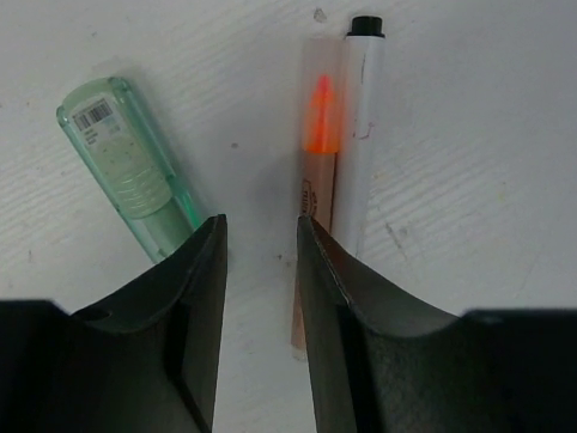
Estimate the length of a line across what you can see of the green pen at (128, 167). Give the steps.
True span ≈ 2.5 cm
Edge pixels: (101, 186), (162, 145)
Apparent span = √((162 - 101)² + (186 - 145)²) = 73 px
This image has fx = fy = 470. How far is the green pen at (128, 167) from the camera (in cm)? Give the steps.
Depth = focal length · true span / apparent span = 470 · 2.5 / 73 = 16.1 cm
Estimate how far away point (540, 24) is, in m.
0.16
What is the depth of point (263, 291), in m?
0.18
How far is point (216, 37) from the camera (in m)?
0.17
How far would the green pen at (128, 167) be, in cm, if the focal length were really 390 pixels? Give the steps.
Depth = focal length · true span / apparent span = 390 · 2.5 / 73 = 13.4 cm
